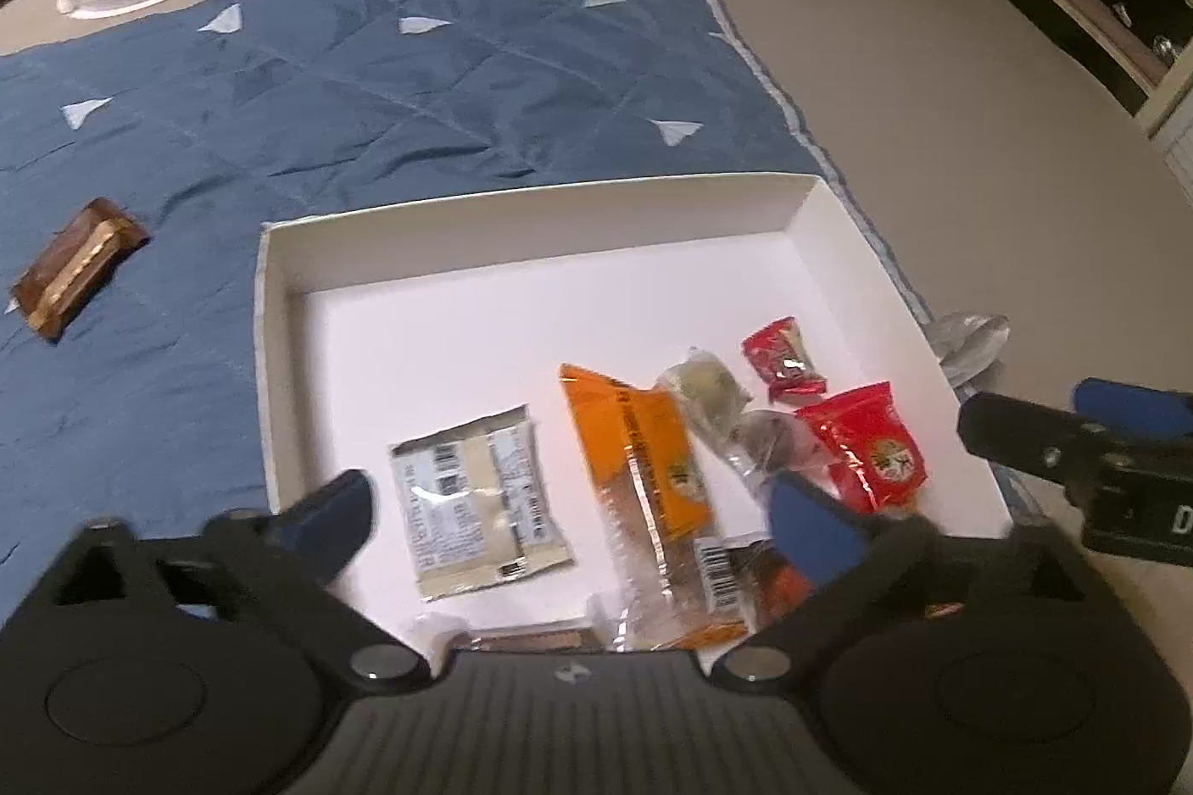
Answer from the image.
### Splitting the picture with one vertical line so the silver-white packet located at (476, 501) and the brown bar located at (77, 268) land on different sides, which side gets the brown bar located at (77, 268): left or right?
Left.

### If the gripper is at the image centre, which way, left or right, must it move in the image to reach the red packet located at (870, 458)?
Right.

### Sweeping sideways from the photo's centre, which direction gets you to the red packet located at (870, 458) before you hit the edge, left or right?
Right.

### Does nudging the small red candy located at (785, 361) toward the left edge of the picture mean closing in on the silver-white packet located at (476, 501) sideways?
Yes.

